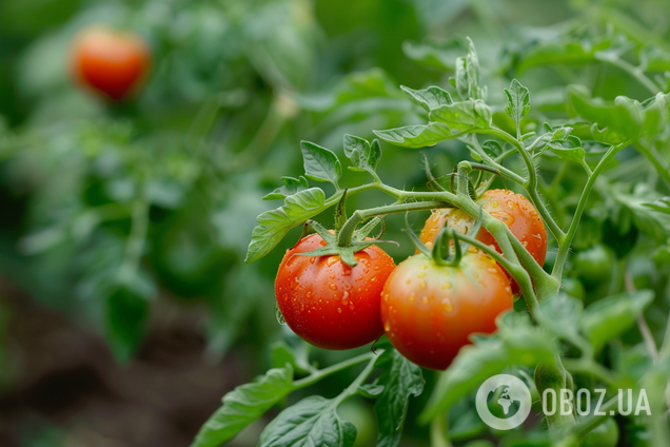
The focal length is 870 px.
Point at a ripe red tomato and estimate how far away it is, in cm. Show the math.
Position in the image: (442, 306)
Edge pixels: (386, 332), (506, 276)
Span in the image = √((506 - 386)² + (332 - 276)²) = 132 px
Physical span ≈ 6.2 cm
Depth = focal length · physical span / span in the image = 870 · 6.2 / 132 = 40.9 cm
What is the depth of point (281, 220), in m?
0.431
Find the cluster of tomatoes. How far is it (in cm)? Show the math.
Position in the image: (408, 289)
Edge pixels: (283, 316), (545, 255)
Span in the image = √((545 - 283)² + (316 - 255)²) = 269 px
Physical span ≈ 13.5 cm
Depth = focal length · physical span / span in the image = 870 · 13.5 / 269 = 43.7 cm
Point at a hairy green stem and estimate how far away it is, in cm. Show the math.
Position in the image: (579, 211)
Edge pixels: (552, 275), (612, 146)
Span in the image = √((612 - 552)² + (275 - 146)²) = 142 px
Physical span ≈ 7.0 cm
Depth = focal length · physical span / span in the image = 870 · 7.0 / 142 = 42.9 cm
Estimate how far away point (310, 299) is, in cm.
44.3
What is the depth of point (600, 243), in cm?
59.8
